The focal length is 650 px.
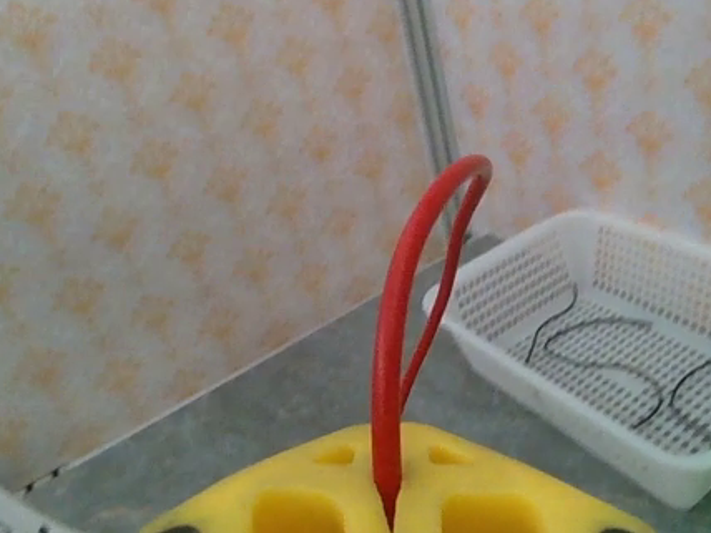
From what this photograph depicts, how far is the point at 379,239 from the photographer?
1.00 m

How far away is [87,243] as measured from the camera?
0.79 metres

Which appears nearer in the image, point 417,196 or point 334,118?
point 334,118

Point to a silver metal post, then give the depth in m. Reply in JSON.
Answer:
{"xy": [417, 19], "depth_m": 0.877}

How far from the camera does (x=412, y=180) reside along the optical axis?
1.00m

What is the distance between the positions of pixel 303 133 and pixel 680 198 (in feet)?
1.57

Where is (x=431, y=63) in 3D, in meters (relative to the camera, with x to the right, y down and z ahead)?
(0.109, -0.292, 0.910)

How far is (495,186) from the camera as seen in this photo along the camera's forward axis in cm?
94.5

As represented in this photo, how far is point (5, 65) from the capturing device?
68.1 centimetres

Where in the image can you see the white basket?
(575, 397)

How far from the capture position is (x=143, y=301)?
848mm

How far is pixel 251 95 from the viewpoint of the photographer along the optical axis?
0.82 m

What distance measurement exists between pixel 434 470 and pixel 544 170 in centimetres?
81.0

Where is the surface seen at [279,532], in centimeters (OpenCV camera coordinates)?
(-0.8, 2.9, 7.6)

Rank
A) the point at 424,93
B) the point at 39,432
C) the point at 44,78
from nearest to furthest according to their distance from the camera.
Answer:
the point at 44,78, the point at 39,432, the point at 424,93

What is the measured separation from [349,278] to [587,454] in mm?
471

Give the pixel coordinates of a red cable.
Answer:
(387, 367)

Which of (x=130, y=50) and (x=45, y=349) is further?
(x=45, y=349)

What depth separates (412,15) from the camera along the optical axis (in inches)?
34.45

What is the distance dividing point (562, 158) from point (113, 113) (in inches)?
21.29
